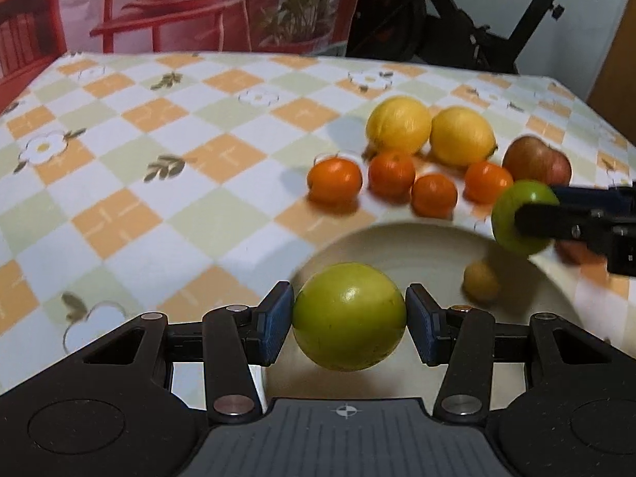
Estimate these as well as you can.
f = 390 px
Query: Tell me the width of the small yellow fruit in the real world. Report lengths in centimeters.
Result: Roughly 2.5 centimetres
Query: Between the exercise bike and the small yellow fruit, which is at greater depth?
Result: The exercise bike
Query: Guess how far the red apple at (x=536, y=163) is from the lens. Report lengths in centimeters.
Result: Roughly 30.2 centimetres
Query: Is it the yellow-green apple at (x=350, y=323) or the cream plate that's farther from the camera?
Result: The cream plate
